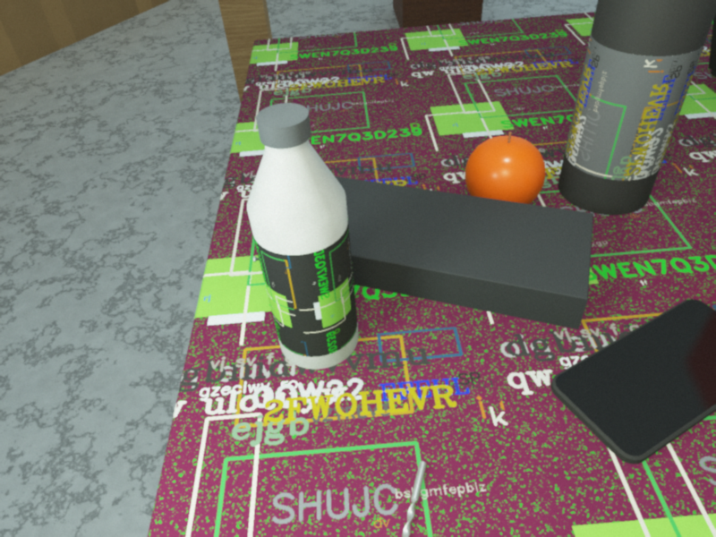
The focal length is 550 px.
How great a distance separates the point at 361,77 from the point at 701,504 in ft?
2.180

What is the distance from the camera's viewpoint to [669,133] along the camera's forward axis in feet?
1.607

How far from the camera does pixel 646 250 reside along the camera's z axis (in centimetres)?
49.7

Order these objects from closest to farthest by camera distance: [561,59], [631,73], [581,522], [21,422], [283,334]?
[581,522] < [283,334] < [631,73] < [561,59] < [21,422]

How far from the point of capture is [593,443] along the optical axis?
36.3 cm

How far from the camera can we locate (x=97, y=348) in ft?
5.593

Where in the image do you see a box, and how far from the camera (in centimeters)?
(471, 251), 45.7 centimeters

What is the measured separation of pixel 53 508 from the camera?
4.381 feet

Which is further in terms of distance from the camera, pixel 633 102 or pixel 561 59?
pixel 561 59

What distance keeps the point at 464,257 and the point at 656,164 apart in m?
0.213

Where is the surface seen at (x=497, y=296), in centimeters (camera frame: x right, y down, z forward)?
(11.0, 2.2, 43.9)

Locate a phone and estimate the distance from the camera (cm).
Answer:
[646, 382], 38.6 cm

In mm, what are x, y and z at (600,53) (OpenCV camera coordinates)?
(201, -179, 460)

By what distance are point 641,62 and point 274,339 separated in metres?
0.367

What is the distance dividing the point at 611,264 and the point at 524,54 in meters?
0.470

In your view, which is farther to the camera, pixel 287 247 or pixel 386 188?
pixel 386 188

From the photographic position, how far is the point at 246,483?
1.173 ft

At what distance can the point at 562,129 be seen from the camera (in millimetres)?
662

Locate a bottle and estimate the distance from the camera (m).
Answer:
[302, 242], 0.338 m

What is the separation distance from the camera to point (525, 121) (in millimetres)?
682
